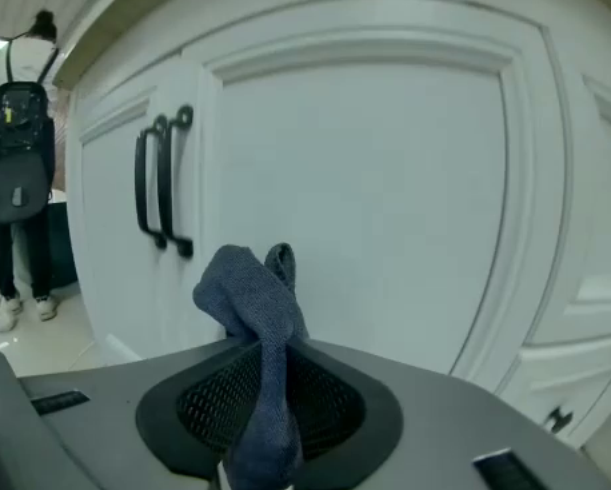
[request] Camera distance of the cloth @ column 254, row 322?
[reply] 9.9 cm
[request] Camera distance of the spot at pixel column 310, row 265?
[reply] 13.3 cm
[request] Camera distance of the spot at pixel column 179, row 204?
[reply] 14.5 cm
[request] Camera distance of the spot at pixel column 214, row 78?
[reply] 11.5 cm
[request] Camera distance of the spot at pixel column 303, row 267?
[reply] 13.4 cm
